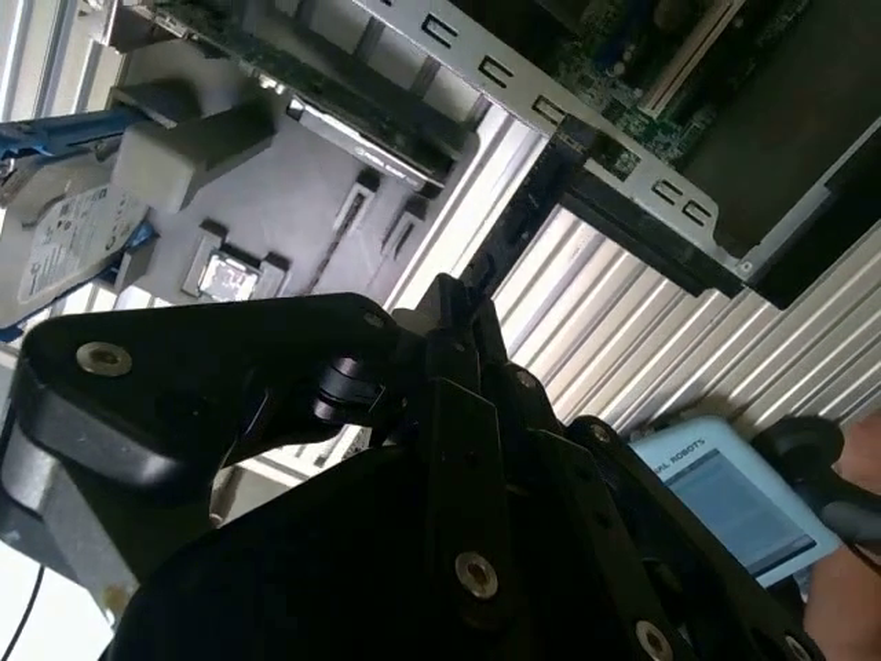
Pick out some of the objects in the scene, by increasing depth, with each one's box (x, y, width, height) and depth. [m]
blue drive bracket: [0, 106, 146, 55]; 0.237 m
green circuit board: [545, 0, 266, 165]; 0.319 m
light blue handheld device: [632, 417, 208, 170]; 0.452 m

